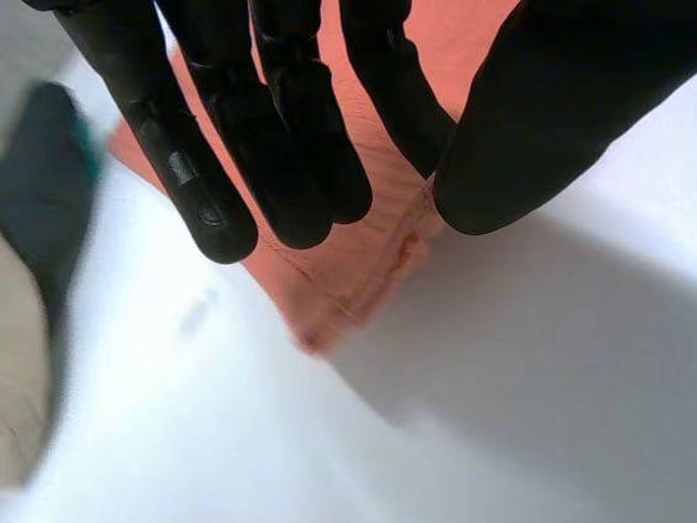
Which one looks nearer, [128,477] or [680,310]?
[680,310]

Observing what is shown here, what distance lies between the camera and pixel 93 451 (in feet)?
0.84

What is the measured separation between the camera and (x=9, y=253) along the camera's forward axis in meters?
0.30

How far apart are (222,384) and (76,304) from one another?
173 millimetres

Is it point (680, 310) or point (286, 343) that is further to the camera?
point (286, 343)

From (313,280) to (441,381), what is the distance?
0.07 meters

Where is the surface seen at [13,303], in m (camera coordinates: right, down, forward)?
(-0.202, 0.025, 0.296)

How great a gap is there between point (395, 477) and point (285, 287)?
0.302ft

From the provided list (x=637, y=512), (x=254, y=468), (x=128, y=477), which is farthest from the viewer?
(x=128, y=477)

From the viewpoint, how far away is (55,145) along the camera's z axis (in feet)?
1.17

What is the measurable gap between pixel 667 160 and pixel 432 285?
0.284 feet

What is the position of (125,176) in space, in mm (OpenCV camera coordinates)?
(-170, -65, 373)

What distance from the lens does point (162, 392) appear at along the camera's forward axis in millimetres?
243

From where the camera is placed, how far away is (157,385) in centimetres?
24.7

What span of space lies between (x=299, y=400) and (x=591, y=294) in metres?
0.11

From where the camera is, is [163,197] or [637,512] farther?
[163,197]

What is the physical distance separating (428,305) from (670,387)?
76 mm

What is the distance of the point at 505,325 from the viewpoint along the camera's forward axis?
0.523 feet

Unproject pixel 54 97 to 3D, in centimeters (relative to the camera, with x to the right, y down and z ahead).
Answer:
(-22.2, -12.3, 36.7)

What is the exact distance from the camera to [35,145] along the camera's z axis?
0.35 metres

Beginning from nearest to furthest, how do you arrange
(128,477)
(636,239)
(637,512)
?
(637,512)
(636,239)
(128,477)

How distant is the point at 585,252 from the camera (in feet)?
0.52

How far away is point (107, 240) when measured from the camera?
345 mm
